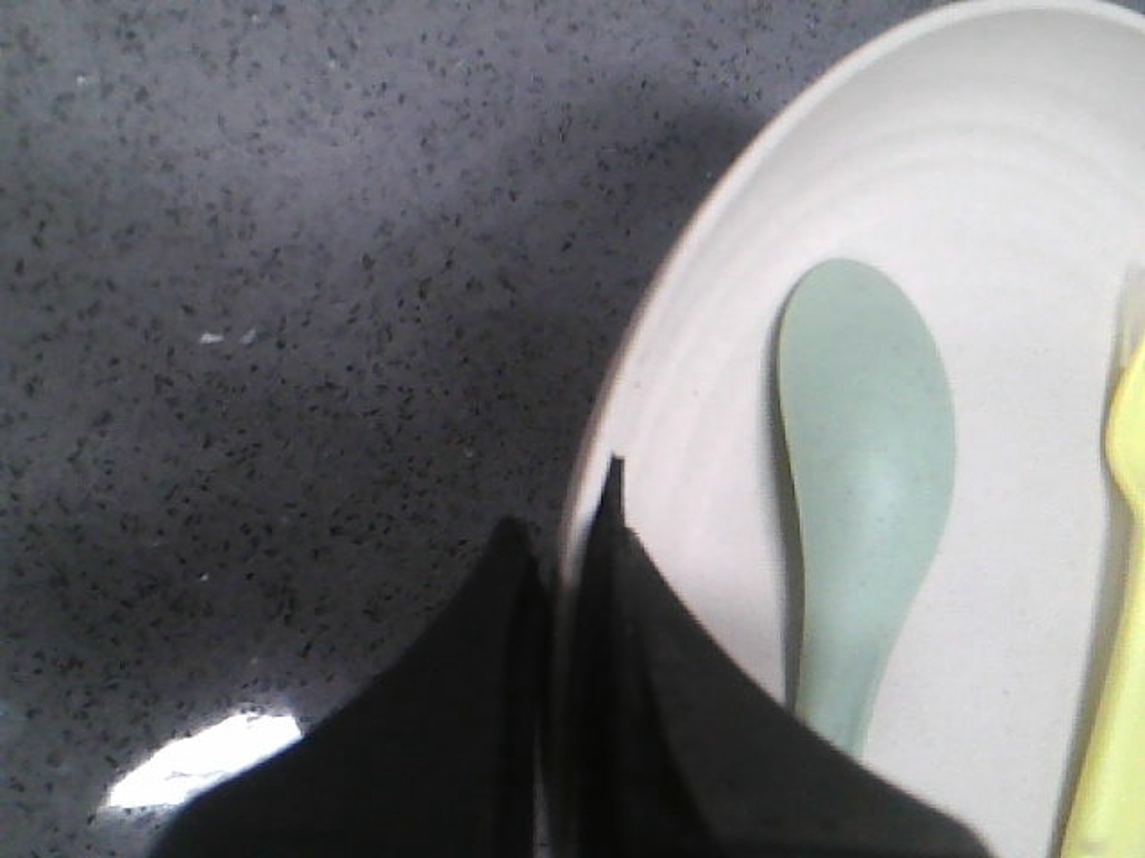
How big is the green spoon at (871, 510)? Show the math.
Physical span: about 8.3 cm
Edge pixels: (858, 264), (881, 676)
Span in the image = sqrt((881 - 858)^2 + (676 - 264)^2) = 413 px
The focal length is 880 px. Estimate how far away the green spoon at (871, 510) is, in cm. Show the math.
Distance from the camera = focal length * physical span / span in the image = 880 * 8.3 / 413 = 17.7 cm
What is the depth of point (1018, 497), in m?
0.197
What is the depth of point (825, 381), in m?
0.172
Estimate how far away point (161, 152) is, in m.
0.206
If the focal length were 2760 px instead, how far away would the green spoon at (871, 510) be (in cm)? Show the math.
Distance from the camera = focal length * physical span / span in the image = 2760 * 8.3 / 413 = 55.5 cm
